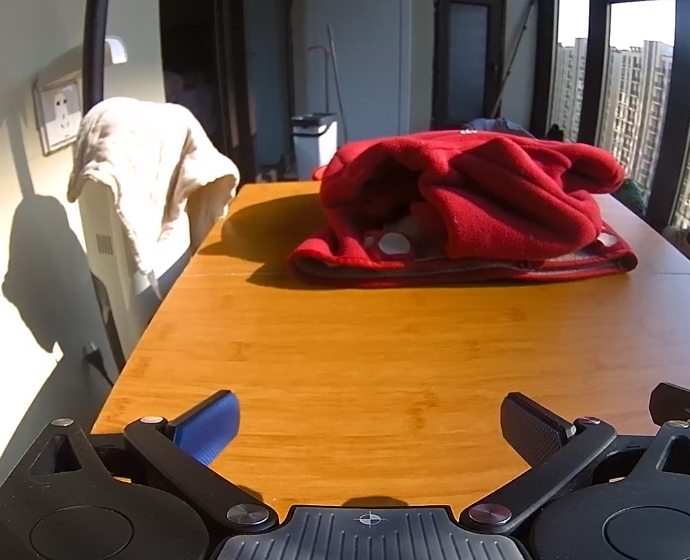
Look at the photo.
Q1. Tell me which of the spot at pixel (x=637, y=382) and the spot at pixel (x=627, y=293) is more distant from the lens.
A1. The farther one is the spot at pixel (x=627, y=293).

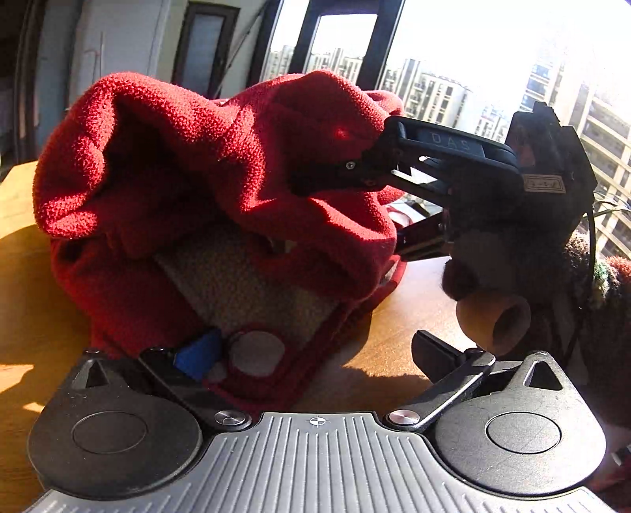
Q2. Tell me which of the spot at pixel (x=425, y=102) and the spot at pixel (x=201, y=75) is more distant from the lens.
A2. The farther one is the spot at pixel (x=201, y=75).

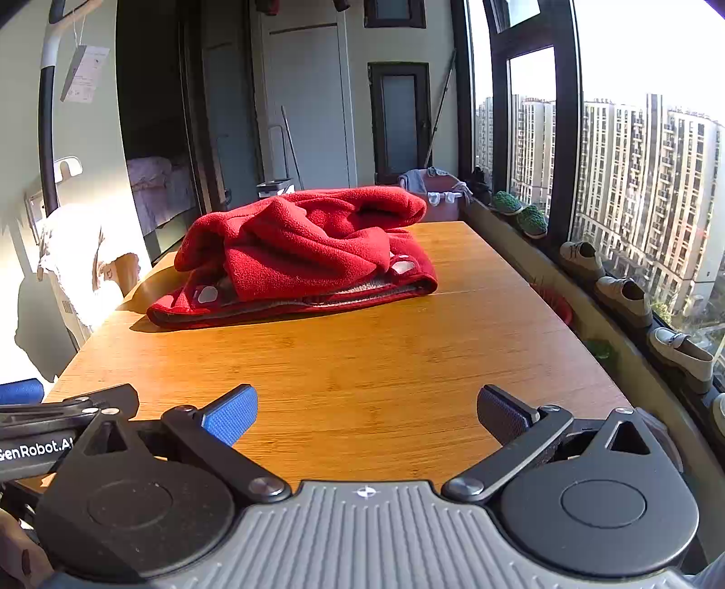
Q3. Tell me which of the red fleece garment at (x=299, y=254) and the spot at pixel (x=410, y=476) is more distant from the lens.
A3. The farther one is the red fleece garment at (x=299, y=254).

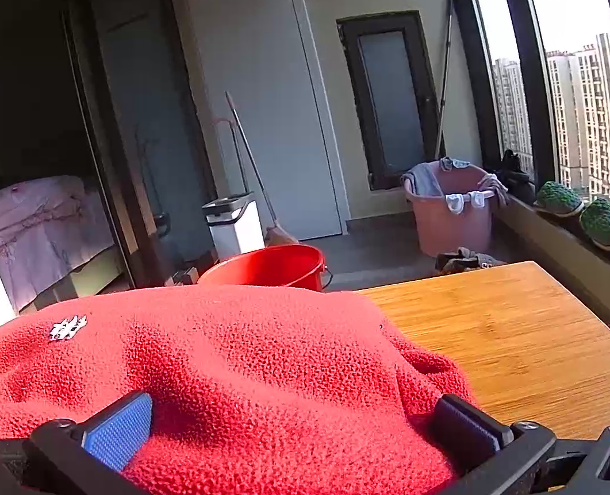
Q4. Tell me which of the pink laundry basket at (x=451, y=219) and the red bucket at (x=272, y=269) is more distant from the lens.
A4. The farther one is the pink laundry basket.

